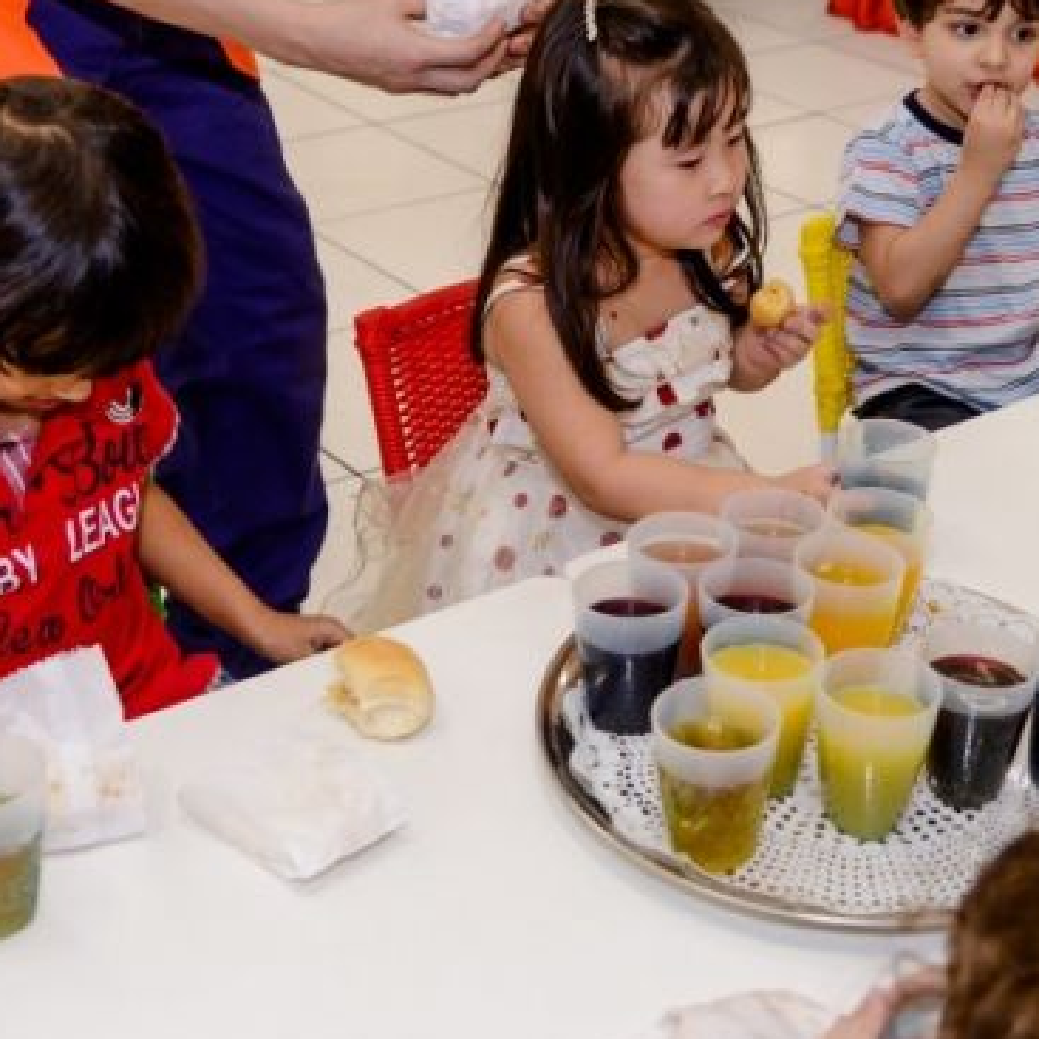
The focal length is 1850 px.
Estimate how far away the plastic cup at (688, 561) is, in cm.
143.1
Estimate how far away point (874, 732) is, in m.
1.234
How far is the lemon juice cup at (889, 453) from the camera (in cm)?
161.0
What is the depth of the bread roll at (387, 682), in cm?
134.0
